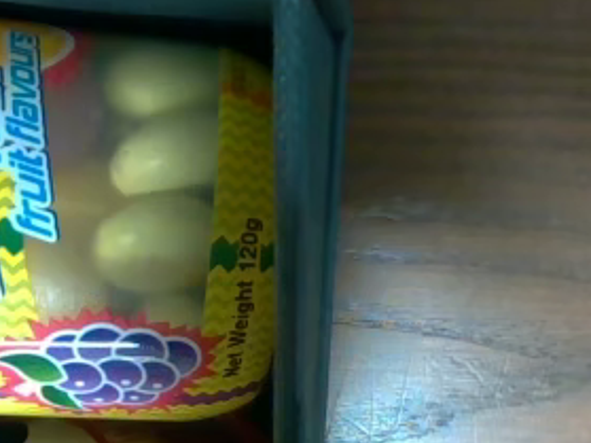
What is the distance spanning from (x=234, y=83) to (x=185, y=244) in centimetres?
2.3

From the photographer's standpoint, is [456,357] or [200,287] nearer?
[200,287]

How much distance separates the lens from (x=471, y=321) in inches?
5.43

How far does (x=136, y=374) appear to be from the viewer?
9.4 cm

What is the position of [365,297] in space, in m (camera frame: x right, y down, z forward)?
(0.014, 0.016, 0.139)

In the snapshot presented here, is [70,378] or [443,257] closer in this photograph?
[70,378]

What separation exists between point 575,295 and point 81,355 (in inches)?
3.72

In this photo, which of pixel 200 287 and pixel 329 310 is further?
pixel 329 310

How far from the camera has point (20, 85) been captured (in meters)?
0.090

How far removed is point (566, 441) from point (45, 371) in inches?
4.15

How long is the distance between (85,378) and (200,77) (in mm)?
44

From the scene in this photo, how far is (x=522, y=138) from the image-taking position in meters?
0.131

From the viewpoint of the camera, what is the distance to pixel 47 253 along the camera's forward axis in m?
0.089

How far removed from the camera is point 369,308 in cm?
13.9

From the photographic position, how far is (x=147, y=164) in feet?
0.299

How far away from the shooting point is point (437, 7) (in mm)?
128

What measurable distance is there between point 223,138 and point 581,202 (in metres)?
0.075

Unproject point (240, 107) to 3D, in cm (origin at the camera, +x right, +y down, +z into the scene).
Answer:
(-0.8, -1.6, 9.5)

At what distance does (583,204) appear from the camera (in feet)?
0.434

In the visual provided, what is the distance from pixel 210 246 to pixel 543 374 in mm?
82

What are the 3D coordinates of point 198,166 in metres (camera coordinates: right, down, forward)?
(-0.013, -0.007, 0.092)
